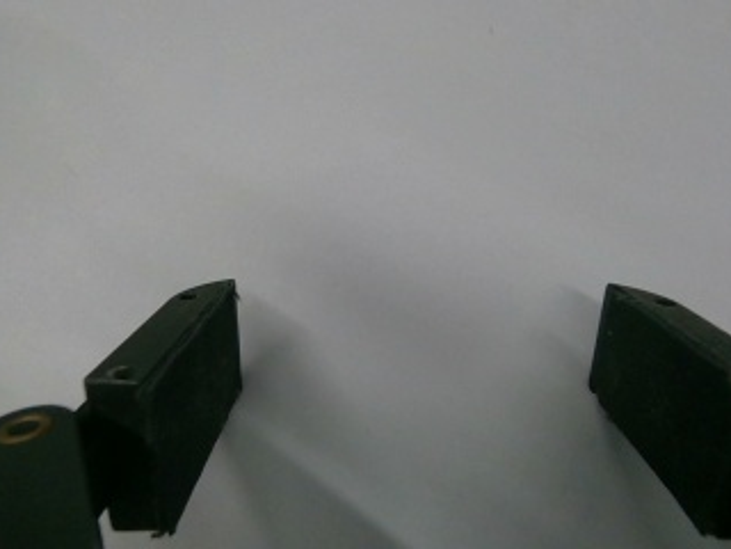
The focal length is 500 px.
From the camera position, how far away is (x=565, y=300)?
0.379 feet

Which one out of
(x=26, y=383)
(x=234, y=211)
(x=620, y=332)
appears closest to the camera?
(x=620, y=332)

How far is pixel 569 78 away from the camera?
0.150 metres

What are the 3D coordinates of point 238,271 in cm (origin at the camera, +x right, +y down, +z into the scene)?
(-3.0, -0.1, 11.9)

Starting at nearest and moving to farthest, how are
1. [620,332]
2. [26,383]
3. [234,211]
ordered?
1. [620,332]
2. [26,383]
3. [234,211]

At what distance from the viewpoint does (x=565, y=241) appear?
0.123 meters

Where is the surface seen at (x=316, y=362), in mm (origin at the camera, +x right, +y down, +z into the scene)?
(-11, 19, 109)

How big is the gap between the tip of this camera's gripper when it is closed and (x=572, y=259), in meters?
0.043

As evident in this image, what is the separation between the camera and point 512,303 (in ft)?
0.379

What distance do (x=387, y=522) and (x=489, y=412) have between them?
30mm

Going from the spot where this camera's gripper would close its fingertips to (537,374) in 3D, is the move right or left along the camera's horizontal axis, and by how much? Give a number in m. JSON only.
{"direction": "right", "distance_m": 0.028}

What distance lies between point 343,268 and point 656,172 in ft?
0.290

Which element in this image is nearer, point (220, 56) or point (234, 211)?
point (234, 211)

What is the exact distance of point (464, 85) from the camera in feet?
0.488

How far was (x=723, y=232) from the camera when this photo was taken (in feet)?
0.406

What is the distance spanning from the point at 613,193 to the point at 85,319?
133 millimetres

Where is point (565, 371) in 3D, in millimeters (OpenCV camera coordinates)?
(44, 21, 108)

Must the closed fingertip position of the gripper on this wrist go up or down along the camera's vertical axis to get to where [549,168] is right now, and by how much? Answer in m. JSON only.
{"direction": "up", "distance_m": 0.035}

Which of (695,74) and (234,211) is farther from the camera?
(695,74)

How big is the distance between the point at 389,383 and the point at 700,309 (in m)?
0.074

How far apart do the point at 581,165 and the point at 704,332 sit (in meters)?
0.074

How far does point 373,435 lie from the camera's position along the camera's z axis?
0.102 m

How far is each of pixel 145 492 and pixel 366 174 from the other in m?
0.093

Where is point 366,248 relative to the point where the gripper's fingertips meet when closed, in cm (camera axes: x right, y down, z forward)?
(-0.9, -1.3, 1.0)

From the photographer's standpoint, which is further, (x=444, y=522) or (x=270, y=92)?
(x=270, y=92)

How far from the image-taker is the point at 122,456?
0.061 m

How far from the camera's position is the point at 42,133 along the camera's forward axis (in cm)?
14.0
